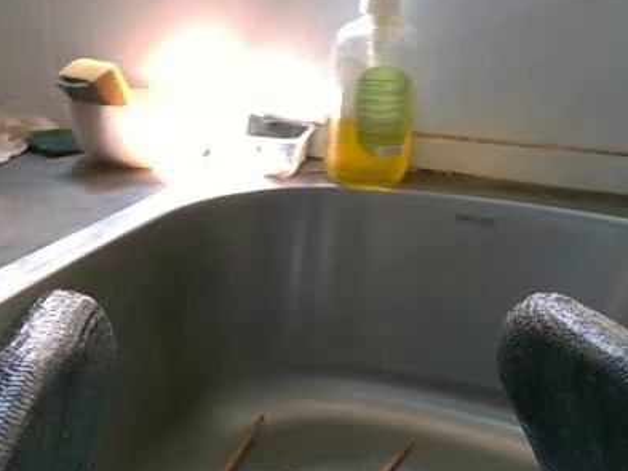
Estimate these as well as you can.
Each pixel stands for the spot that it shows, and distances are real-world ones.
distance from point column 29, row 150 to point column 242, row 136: 0.230m
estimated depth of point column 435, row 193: 0.540m
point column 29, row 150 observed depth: 0.621m
